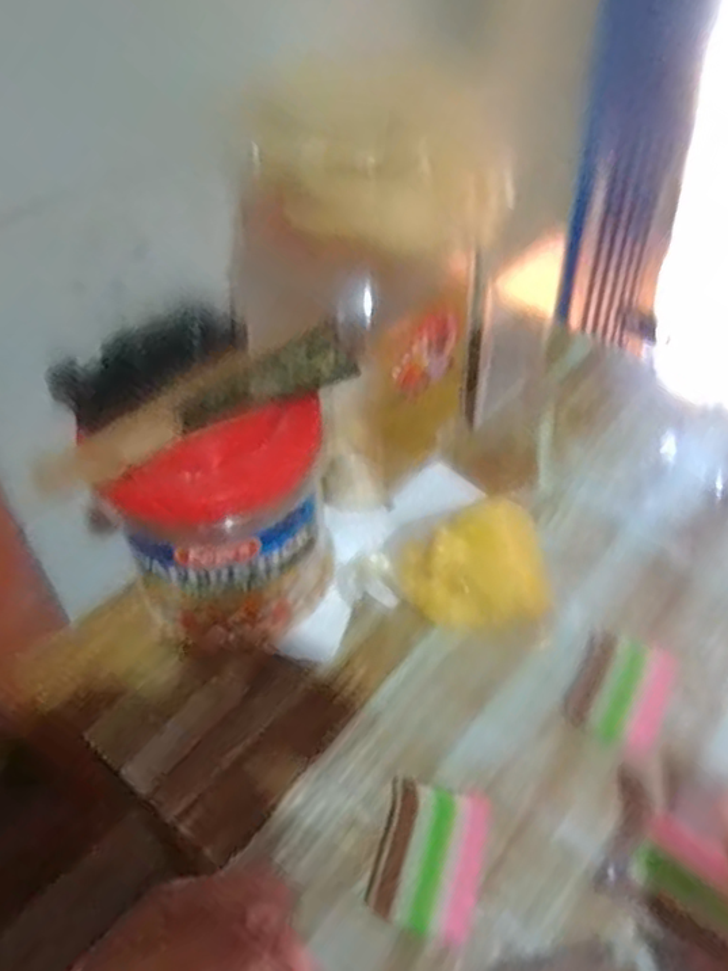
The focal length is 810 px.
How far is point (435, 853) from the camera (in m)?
0.461
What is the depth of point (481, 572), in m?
0.571
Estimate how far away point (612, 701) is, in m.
0.549
